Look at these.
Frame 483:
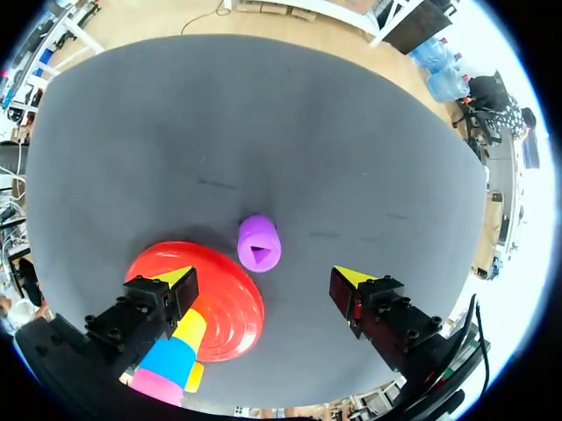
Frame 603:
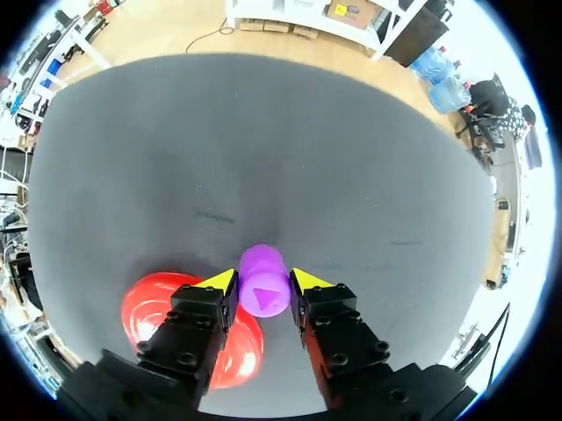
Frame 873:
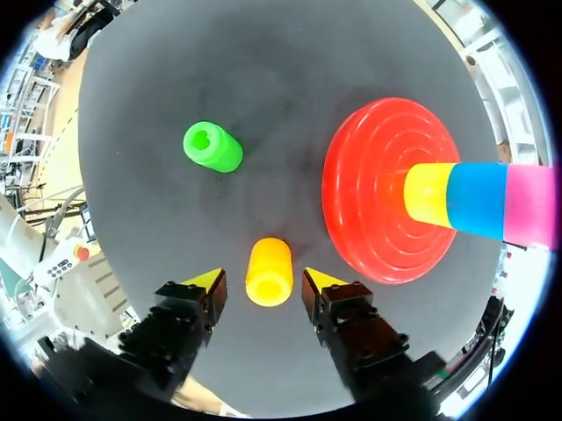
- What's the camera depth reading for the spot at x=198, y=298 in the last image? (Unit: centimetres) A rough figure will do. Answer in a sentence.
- It's 7 cm away.
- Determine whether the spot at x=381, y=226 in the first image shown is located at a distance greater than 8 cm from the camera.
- yes
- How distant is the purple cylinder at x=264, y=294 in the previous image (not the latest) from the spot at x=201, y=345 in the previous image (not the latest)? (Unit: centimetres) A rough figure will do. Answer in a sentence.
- That's roughly 6 cm.
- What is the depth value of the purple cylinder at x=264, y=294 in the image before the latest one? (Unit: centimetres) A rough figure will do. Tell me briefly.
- 11 cm or so.
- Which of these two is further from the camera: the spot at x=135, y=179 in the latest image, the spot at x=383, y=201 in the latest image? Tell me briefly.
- Looks like the spot at x=135, y=179 in the latest image.
